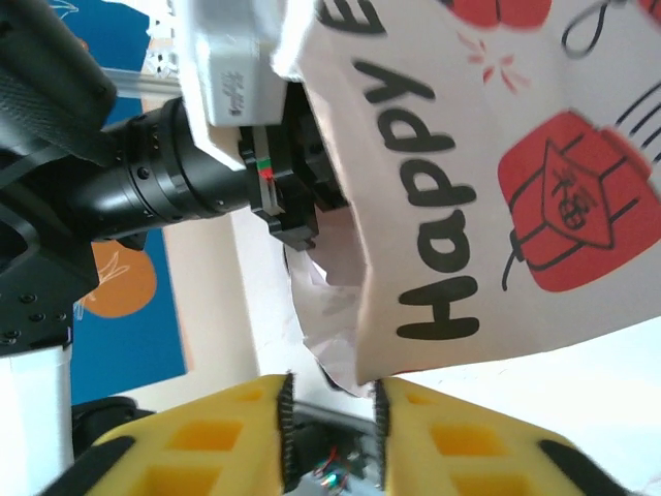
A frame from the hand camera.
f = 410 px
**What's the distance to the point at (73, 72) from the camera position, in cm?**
~15.4 cm

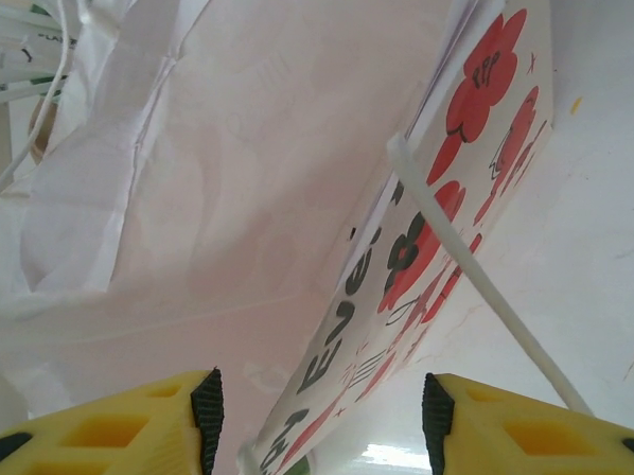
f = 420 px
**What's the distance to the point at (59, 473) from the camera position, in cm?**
~5.8 cm

